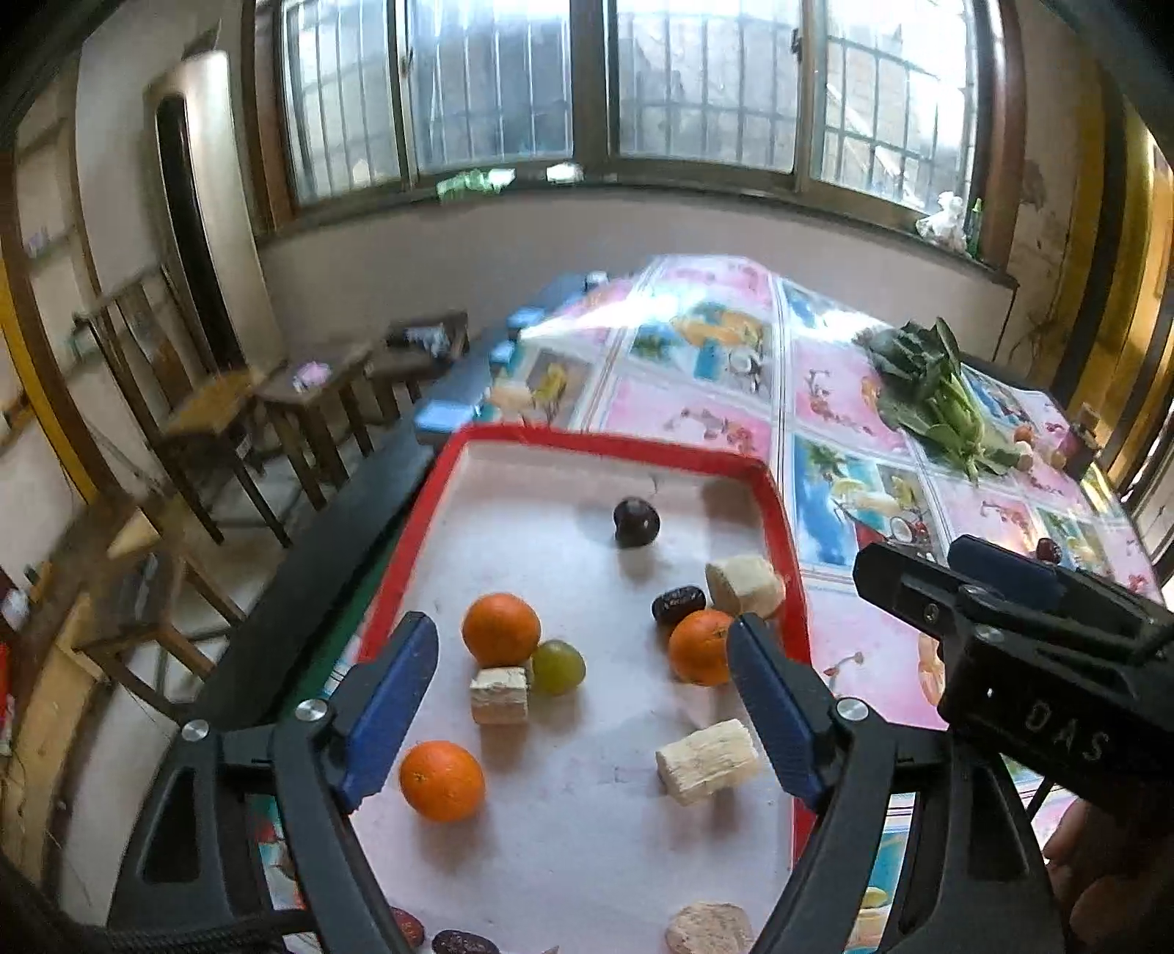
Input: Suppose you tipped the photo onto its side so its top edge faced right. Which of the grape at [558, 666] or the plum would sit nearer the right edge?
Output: the plum
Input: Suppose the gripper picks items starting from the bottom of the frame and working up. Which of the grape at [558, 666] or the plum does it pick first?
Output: the grape
